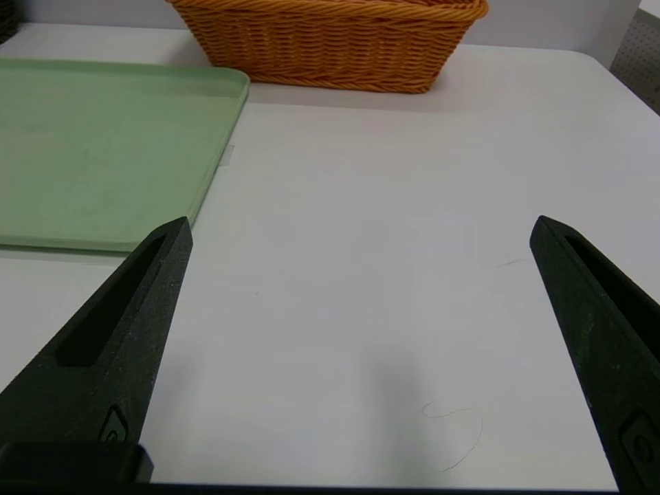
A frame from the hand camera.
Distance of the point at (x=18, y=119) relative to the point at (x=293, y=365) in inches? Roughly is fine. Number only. 13
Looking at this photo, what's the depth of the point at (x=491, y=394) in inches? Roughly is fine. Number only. 8
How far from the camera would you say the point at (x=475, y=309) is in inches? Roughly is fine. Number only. 9
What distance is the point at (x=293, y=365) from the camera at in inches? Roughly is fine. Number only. 8
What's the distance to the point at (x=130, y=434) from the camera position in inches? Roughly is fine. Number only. 3
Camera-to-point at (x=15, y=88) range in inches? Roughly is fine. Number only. 16
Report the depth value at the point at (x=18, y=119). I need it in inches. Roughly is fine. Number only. 14
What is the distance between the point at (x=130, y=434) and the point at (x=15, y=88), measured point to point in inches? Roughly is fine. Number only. 18
